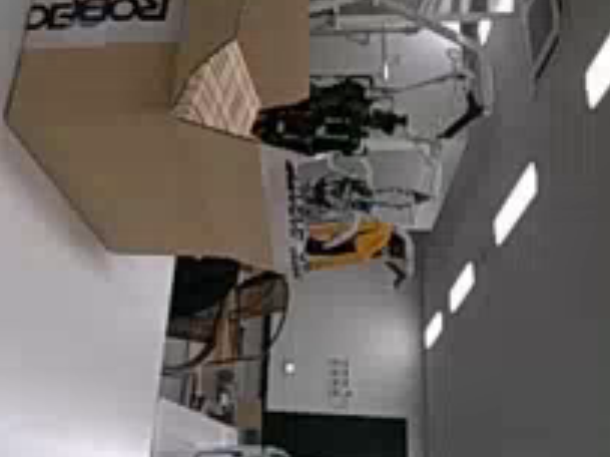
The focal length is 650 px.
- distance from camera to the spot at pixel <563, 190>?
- 4.94 metres, roughly.
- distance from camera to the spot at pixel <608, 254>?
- 4.20 metres, roughly.
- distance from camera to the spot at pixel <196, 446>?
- 1.54 metres, roughly.
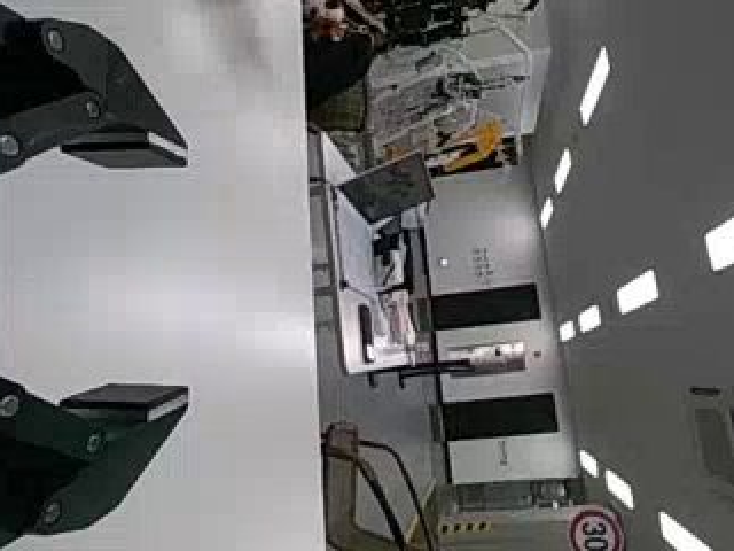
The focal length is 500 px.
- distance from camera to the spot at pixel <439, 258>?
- 8.30 metres, roughly.
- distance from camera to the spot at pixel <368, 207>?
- 1.43 metres, roughly.
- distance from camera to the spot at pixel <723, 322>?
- 3.27 metres, roughly.
